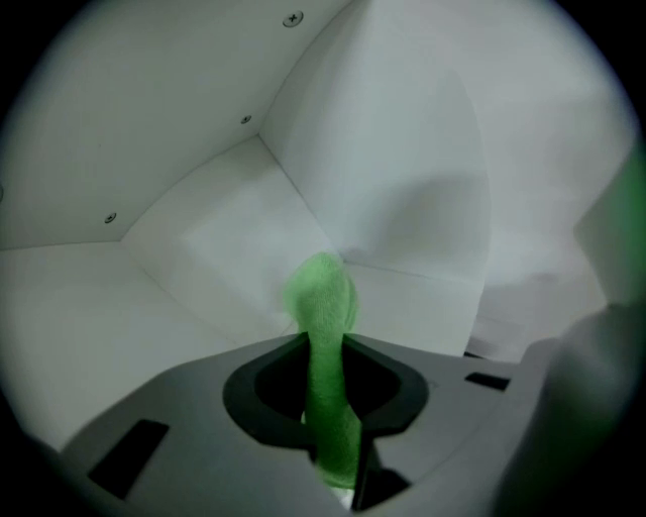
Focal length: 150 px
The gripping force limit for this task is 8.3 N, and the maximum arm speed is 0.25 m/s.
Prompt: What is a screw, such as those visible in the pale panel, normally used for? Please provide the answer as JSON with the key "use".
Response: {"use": "fastening parts together"}

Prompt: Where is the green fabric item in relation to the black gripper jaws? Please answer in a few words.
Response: Between the gripper jaws.

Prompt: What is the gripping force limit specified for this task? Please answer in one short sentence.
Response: The gripping force limit is 8.3 N.

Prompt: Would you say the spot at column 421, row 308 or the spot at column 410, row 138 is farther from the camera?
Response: spot at column 421, row 308

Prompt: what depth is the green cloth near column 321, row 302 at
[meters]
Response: 0.108

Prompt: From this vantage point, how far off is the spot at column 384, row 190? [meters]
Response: 0.149

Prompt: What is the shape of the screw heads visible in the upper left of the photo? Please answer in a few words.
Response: Round.

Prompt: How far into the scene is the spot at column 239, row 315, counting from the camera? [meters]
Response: 0.214

